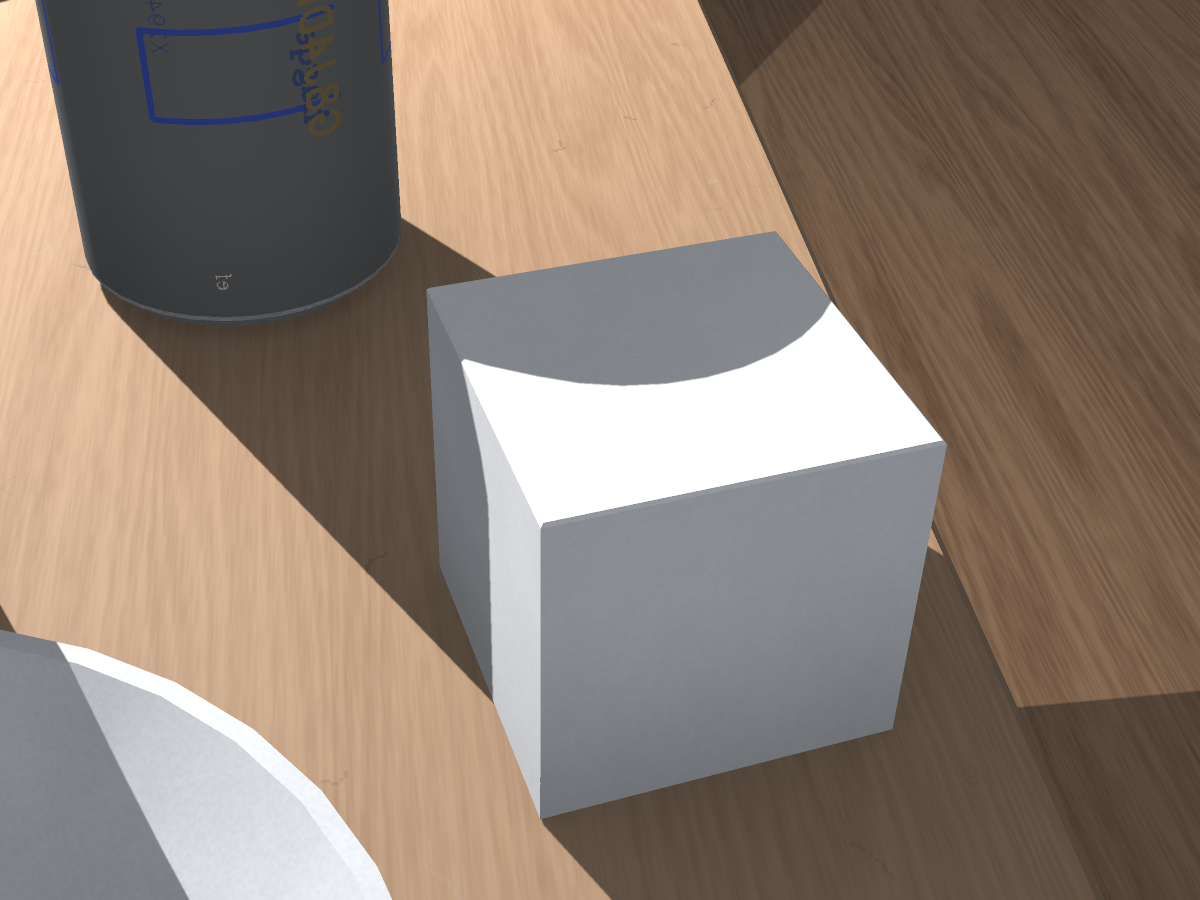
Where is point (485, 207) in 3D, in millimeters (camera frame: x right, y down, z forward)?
(-26, -54, 378)

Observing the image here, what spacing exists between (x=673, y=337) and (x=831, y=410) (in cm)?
2.7

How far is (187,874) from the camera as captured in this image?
21.8 cm

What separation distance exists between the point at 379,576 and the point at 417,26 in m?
0.215

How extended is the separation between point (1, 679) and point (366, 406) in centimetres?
10.2

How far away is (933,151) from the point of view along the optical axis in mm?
2376

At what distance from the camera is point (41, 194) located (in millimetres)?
378

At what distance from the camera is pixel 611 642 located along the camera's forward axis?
22.6cm

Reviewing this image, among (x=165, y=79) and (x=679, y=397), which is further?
(x=165, y=79)

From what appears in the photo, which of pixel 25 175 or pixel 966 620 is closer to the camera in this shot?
pixel 966 620

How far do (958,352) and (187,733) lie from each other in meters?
1.835

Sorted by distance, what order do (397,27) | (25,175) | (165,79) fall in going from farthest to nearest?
(397,27) > (25,175) > (165,79)

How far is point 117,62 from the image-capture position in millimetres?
302

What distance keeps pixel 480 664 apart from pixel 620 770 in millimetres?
34

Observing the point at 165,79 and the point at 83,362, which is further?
the point at 83,362

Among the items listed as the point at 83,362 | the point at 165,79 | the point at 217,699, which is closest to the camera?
the point at 217,699

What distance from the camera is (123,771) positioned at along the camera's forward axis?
0.227 meters

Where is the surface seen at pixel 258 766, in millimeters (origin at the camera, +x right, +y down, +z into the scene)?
(-45, 41, 221)

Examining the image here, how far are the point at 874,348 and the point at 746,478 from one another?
5.930ft

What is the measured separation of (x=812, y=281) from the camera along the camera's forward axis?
0.254m

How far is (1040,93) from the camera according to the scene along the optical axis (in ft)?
8.282

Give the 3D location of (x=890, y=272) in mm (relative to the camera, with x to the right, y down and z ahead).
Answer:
(364, -223, 2126)

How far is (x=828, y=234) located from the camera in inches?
86.38
